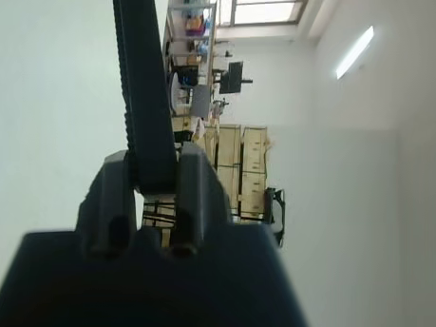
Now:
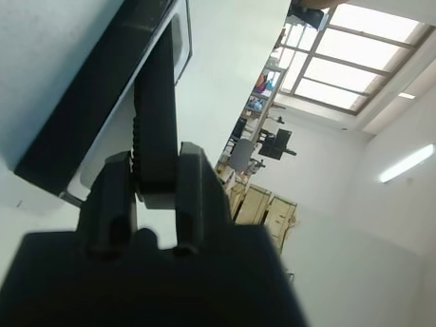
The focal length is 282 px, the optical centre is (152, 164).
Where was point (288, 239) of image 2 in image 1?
[268, 160]
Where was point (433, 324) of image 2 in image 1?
[420, 188]
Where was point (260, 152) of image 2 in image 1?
[220, 91]
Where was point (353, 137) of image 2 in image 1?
[301, 45]
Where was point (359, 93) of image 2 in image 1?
[293, 1]
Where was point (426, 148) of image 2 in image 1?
[367, 32]
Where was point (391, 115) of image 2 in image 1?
[328, 12]
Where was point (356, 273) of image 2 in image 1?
[339, 168]
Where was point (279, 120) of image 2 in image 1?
[227, 54]
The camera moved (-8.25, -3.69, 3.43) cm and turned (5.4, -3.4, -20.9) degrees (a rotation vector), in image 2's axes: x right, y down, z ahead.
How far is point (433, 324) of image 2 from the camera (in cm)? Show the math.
In image 1: (420, 188)
Lens distortion: too large to triangulate
Depth by eye ≈ 249.1 cm
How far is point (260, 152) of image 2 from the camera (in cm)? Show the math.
In image 1: (220, 91)
Lens distortion: small
Without the rotation = (220, 91) rotated by (-5.4, 3.4, 20.9) degrees = (253, 149)
Disparity in x = 253 - 260 = -7 px, too small to triangulate
Depth by eye ≈ 424.6 cm
